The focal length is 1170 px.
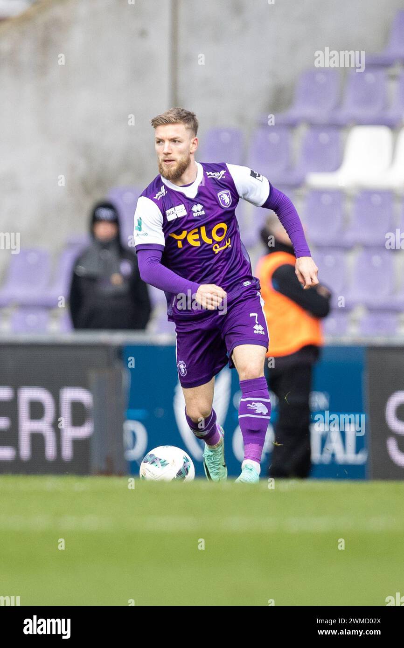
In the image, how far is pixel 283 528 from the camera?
22.3 ft

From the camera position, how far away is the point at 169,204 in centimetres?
568

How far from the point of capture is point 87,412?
33.0ft

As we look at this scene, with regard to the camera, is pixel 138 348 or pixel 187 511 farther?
pixel 138 348

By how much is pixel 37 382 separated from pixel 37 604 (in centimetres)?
560

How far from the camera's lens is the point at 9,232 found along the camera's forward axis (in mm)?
16469

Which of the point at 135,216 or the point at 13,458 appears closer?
the point at 135,216

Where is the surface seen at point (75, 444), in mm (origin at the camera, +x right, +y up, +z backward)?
(-1090, -1042, -10062)

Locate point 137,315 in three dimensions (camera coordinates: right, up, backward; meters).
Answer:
(-0.61, 0.08, -11.09)

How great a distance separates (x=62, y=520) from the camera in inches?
272

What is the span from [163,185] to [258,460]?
1.51 metres

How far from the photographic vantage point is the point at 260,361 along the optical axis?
19.5 feet

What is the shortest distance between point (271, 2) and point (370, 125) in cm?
272

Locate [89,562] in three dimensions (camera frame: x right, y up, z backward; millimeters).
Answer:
(-570, -1210, -5918)

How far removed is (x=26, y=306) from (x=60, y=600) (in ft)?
34.0

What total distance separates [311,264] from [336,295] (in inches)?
317

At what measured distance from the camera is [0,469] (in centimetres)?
1019

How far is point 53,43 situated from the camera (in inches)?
654

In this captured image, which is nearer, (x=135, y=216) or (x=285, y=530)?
(x=135, y=216)

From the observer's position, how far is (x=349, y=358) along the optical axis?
32.9 ft
